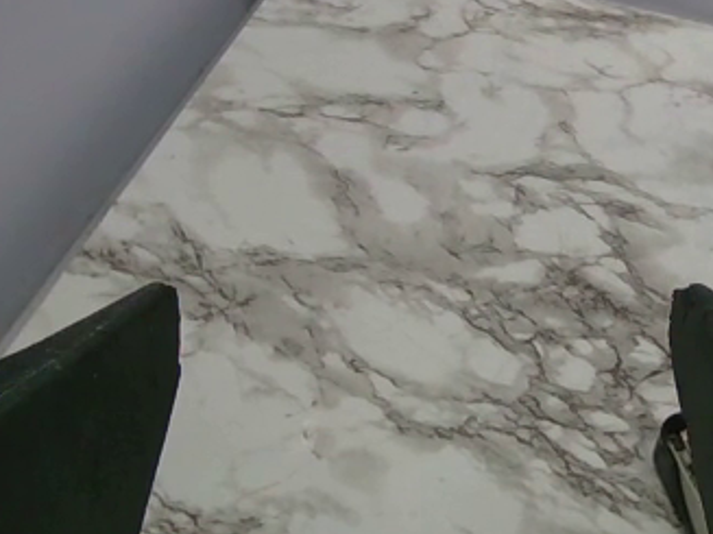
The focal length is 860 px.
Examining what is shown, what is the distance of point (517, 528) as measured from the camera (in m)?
0.414

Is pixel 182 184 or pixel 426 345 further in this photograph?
pixel 182 184

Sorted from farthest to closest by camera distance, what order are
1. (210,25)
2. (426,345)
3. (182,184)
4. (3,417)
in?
(210,25)
(182,184)
(426,345)
(3,417)

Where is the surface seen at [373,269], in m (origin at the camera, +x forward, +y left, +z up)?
(0.505, -0.011, -0.001)

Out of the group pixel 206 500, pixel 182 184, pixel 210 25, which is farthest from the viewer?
pixel 210 25

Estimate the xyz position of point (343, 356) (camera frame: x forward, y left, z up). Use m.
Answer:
(0.472, 0.006, -0.048)

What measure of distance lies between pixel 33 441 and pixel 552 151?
49.7 cm

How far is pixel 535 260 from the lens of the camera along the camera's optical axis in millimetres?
508

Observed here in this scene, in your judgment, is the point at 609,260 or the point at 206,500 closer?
the point at 206,500

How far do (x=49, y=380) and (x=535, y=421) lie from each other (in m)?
0.368

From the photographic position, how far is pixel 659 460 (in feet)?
1.380

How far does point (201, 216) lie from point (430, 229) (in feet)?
0.455

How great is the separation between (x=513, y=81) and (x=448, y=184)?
0.371 ft

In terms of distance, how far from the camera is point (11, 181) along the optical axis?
0.497m

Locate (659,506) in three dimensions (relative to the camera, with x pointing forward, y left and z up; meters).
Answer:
(0.417, -0.150, -0.119)

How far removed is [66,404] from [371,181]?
443 millimetres

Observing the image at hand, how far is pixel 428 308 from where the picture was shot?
0.489 m

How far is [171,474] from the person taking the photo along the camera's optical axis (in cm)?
43.5

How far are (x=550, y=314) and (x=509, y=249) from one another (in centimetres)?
5.1

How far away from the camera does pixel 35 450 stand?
0.105 metres

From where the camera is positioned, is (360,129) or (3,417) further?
(360,129)

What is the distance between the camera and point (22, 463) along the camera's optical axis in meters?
0.102

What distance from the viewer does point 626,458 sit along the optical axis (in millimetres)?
432
